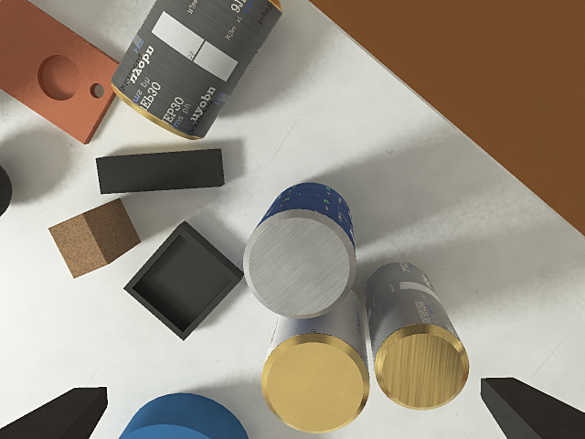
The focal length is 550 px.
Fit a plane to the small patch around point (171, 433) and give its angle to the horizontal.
about 0°
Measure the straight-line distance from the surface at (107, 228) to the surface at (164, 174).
about 6 cm
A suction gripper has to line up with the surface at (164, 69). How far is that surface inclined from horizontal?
about 1°
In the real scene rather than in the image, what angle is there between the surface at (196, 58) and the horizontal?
about 21°
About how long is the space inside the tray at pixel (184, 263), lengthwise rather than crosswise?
about 6 cm
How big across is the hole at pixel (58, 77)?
about 3 cm
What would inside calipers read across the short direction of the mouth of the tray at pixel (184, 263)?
about 5 cm
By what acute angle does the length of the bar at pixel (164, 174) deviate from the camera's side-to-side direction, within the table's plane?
about 4°
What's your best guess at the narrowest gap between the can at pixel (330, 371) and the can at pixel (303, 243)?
about 1 cm
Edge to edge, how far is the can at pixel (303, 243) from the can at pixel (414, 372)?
about 3 cm
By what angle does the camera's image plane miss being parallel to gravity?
about 77°
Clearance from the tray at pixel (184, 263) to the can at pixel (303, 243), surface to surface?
about 4 cm
